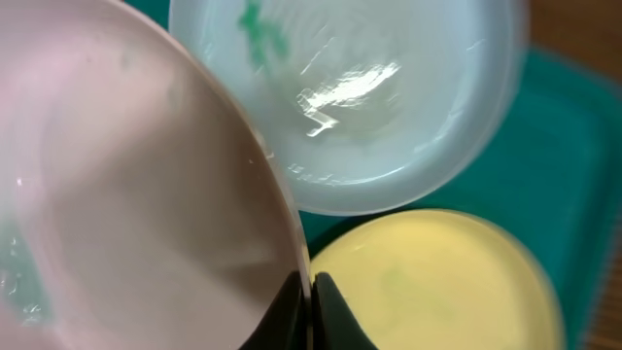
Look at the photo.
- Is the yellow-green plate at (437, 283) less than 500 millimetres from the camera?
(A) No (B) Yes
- (B) Yes
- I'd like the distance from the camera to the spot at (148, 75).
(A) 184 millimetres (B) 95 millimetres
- (B) 95 millimetres
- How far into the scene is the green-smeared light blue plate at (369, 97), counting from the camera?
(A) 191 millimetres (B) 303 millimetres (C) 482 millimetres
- (A) 191 millimetres
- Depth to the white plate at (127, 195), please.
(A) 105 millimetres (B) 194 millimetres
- (A) 105 millimetres
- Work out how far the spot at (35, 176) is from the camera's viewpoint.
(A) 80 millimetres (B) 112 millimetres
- (B) 112 millimetres
